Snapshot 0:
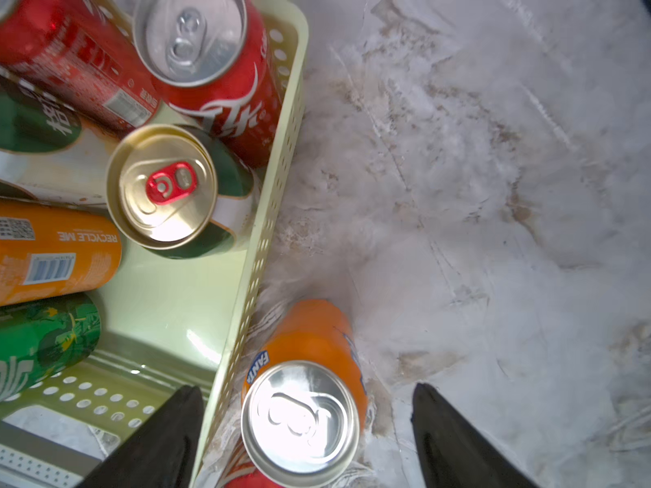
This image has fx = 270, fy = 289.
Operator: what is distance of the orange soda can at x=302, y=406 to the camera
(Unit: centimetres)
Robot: ~12.5 centimetres.
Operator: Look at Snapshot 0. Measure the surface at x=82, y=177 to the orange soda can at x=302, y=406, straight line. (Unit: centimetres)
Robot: ~20.3 centimetres.
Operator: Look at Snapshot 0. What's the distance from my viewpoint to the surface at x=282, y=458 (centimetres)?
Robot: ~12.7 centimetres.
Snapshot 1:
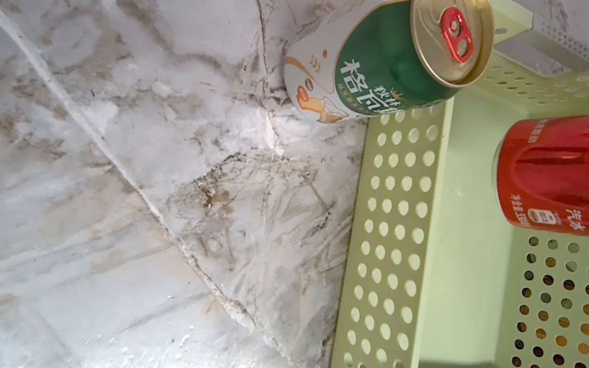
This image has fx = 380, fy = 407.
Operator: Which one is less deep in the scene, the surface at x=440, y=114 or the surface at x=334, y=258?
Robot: The surface at x=440, y=114.
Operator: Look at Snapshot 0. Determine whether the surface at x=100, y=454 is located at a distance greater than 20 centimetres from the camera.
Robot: Yes.
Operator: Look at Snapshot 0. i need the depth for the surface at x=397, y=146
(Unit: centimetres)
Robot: ~23.7 centimetres.
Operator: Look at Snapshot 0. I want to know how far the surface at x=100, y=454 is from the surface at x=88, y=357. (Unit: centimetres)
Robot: ~8.6 centimetres.
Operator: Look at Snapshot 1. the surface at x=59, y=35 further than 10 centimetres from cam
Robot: Yes.
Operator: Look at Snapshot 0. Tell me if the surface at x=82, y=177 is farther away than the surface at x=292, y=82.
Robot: Yes.
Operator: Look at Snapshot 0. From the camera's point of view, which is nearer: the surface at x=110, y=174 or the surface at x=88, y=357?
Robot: The surface at x=110, y=174.
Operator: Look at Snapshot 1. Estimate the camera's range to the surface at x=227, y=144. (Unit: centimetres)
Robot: ~24.8 centimetres.
